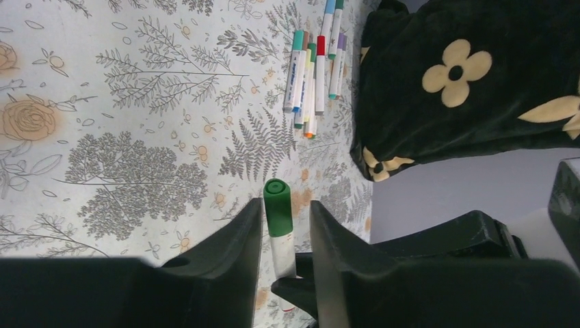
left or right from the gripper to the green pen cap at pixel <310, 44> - right
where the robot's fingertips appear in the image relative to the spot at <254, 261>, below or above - above
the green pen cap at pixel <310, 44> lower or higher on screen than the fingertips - higher
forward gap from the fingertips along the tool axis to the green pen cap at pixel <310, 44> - 35.4 cm
